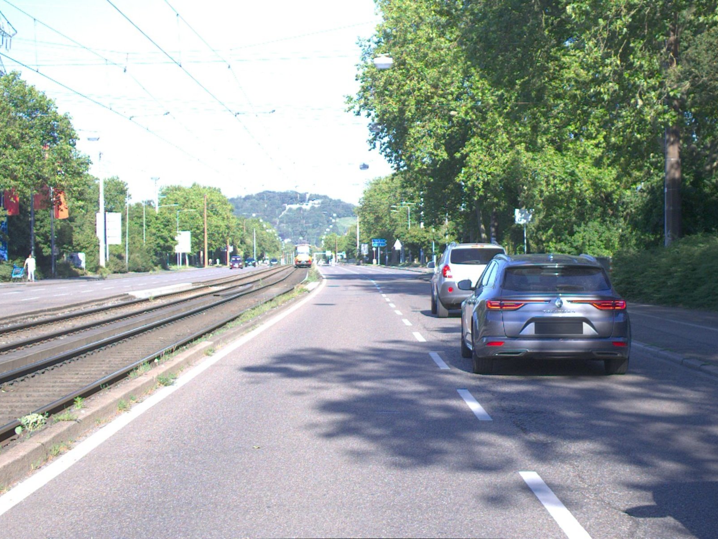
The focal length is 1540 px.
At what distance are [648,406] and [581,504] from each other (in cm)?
577

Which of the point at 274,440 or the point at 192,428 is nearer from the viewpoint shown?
the point at 274,440

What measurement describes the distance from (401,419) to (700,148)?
4165cm

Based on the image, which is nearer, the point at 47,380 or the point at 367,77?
the point at 47,380

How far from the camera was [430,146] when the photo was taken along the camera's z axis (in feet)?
262

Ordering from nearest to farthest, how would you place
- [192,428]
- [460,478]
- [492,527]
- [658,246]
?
[492,527], [460,478], [192,428], [658,246]

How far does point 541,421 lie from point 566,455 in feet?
7.33

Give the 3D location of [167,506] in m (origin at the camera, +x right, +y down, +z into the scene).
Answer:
(-1.13, 1.39, 9.06)

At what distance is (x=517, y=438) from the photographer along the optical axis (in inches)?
486

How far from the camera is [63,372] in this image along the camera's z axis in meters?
22.9

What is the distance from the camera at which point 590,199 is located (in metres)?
76.8

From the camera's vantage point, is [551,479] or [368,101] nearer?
[551,479]

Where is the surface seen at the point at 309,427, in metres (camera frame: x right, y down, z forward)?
(-0.41, 1.33, 13.02)

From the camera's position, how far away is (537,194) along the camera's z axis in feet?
248

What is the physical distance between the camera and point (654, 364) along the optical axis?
66.9 ft

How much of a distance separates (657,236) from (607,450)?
3384 cm

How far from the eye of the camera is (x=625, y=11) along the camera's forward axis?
3295 cm

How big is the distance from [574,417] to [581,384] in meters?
3.38

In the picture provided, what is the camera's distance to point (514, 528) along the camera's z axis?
8.39 m

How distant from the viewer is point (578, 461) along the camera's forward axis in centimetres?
1094

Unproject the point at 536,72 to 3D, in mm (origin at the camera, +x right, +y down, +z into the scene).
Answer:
(5172, -5686, 44599)

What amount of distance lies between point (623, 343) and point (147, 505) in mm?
8732

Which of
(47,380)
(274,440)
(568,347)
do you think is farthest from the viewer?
(47,380)
